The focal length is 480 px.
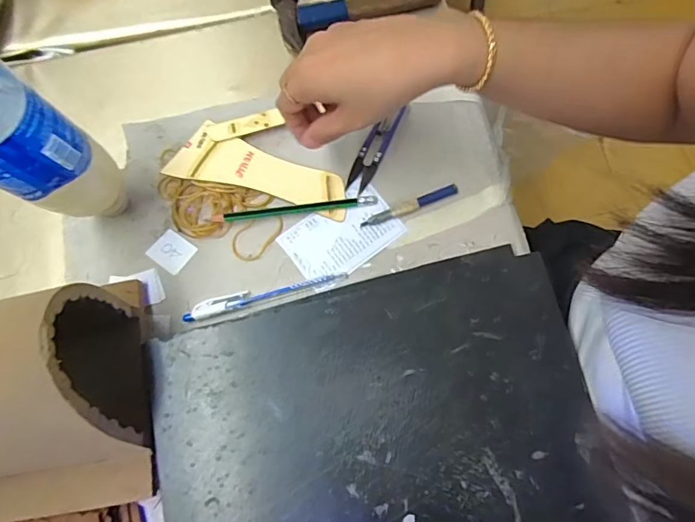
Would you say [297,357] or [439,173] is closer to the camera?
[297,357]

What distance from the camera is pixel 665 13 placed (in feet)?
4.43

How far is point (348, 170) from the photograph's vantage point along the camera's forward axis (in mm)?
430

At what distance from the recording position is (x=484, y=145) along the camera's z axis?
43.7 centimetres

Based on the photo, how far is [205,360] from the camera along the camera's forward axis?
349 millimetres

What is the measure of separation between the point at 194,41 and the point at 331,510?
0.44 meters

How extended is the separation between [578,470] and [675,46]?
29.1cm

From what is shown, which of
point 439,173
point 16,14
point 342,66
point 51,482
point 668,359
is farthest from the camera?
point 16,14

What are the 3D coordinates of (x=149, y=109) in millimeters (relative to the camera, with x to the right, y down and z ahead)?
(-189, -145, 459)

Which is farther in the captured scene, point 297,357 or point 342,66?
point 297,357

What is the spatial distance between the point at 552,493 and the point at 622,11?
147.0 cm

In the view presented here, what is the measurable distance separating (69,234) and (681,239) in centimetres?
44.6

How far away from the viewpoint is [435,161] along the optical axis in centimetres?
43.1

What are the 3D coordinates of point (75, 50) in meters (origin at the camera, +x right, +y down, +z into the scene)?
(-0.272, -0.210, 0.480)

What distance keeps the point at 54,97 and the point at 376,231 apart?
0.34 metres

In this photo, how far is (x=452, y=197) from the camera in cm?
42.0

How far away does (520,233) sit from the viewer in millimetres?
413

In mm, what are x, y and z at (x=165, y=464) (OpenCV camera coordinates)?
(-126, 142, 335)

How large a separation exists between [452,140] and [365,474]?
290 millimetres

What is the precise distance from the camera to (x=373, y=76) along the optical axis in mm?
303

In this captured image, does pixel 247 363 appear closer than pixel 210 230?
Yes

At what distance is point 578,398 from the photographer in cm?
33.7

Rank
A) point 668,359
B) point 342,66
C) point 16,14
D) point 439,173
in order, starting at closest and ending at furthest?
point 668,359 → point 342,66 → point 439,173 → point 16,14
